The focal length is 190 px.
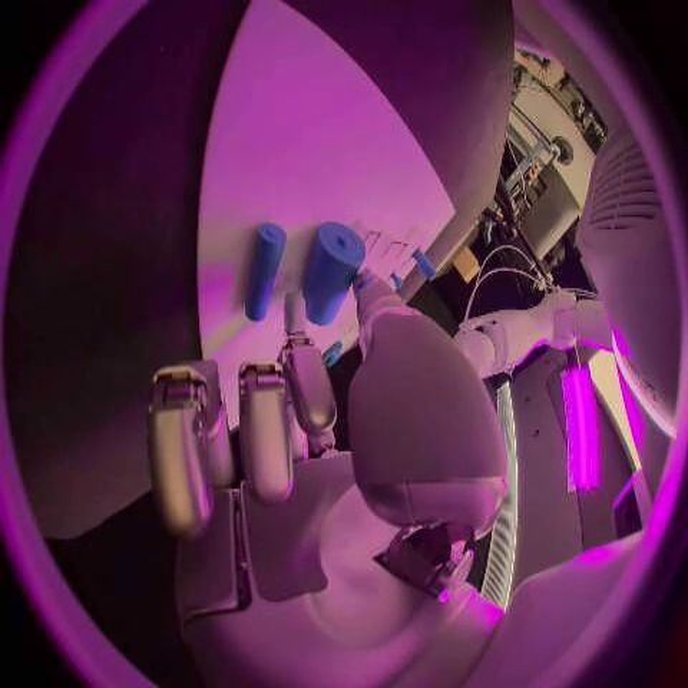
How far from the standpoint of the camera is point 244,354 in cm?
16.1

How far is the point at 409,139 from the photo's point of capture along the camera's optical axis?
3.88 inches

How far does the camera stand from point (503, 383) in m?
2.654

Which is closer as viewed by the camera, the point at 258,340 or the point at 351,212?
the point at 351,212

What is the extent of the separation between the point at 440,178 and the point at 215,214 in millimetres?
213

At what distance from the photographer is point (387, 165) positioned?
4.24 inches

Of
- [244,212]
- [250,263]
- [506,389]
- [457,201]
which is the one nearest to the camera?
[244,212]

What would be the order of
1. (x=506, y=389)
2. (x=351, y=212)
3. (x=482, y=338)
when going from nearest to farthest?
(x=351, y=212) → (x=482, y=338) → (x=506, y=389)

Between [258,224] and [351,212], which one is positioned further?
[351,212]

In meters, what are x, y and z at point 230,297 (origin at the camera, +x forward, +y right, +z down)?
(0.103, -0.064, -0.022)

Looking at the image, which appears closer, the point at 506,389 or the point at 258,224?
the point at 258,224

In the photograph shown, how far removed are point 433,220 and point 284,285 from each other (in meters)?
0.229

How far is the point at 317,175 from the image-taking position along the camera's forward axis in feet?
0.275

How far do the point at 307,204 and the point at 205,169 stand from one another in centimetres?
5.6

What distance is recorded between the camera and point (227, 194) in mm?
61

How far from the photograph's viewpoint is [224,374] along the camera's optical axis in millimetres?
157

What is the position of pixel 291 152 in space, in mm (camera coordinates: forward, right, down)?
(67, -20, -66)

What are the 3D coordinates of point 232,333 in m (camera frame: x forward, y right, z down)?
(0.128, -0.076, -0.006)

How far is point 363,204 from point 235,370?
159mm

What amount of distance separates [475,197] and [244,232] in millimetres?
458

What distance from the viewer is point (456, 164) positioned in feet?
0.530

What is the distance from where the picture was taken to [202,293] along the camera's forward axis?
8.5cm

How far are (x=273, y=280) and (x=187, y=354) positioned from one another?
0.078 metres
